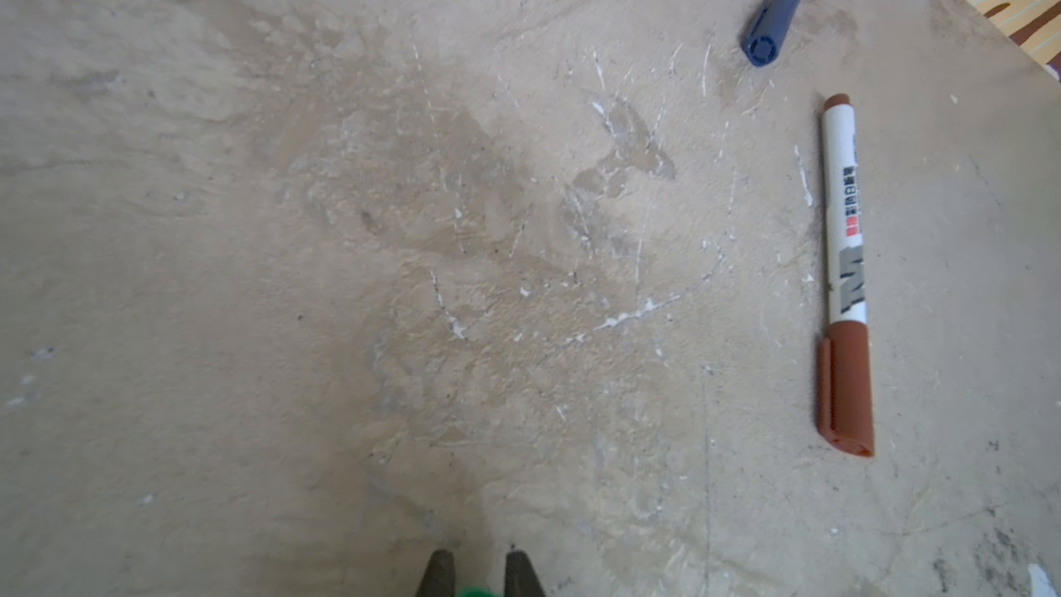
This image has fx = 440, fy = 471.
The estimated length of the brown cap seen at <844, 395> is 4 cm.
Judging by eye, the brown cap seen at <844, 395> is 14 cm from the camera.
